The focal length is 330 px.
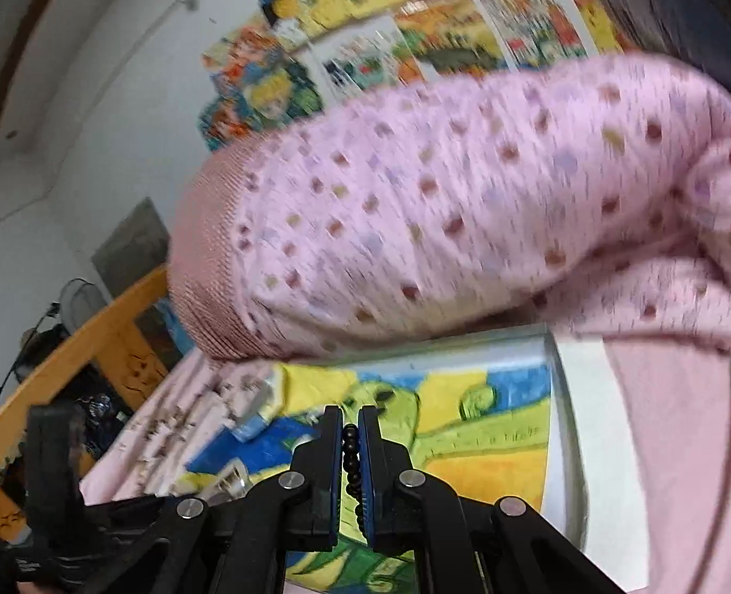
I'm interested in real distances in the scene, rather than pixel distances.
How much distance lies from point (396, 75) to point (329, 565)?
1.076m

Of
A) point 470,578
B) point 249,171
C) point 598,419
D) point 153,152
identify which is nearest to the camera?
point 470,578

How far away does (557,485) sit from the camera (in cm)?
17.6

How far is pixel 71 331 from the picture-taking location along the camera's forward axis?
1.401 m

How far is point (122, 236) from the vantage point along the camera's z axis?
1414 millimetres

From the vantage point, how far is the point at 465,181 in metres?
0.253

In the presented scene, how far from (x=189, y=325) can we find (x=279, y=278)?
0.859ft

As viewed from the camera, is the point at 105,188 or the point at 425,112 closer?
the point at 425,112

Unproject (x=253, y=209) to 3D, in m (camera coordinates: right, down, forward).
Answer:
(-0.154, -0.125, 0.426)

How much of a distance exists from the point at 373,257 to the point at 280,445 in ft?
0.758

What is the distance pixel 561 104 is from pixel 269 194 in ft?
1.205

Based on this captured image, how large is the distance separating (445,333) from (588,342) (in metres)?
0.158

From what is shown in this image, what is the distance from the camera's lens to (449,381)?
0.313 m

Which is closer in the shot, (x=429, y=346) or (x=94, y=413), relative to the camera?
(x=429, y=346)

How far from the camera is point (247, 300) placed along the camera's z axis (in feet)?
1.337

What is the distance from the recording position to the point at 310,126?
1.497 ft

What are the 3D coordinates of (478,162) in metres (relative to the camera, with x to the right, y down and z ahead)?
(0.095, -0.114, 0.246)

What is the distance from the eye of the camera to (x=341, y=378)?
0.380 m

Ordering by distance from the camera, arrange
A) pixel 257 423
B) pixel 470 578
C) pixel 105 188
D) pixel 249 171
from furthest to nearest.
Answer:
1. pixel 105 188
2. pixel 249 171
3. pixel 257 423
4. pixel 470 578

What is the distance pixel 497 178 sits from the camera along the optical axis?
230mm

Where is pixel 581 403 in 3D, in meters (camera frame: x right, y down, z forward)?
(0.191, 0.086, 0.228)

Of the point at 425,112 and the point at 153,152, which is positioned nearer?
the point at 425,112

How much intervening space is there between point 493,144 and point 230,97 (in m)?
1.088
